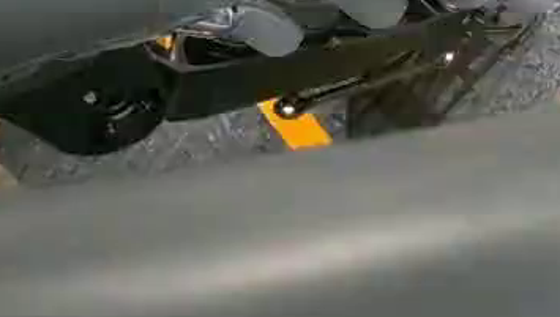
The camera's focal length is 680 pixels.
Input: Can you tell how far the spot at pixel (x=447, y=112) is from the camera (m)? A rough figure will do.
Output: Estimated at 0.64 metres.
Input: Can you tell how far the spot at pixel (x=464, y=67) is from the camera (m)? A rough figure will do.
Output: Estimated at 0.64 metres.
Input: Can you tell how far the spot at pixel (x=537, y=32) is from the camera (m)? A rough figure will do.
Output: Estimated at 0.61 metres.
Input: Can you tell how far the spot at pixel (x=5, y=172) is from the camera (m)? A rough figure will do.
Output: Estimated at 0.94 metres.
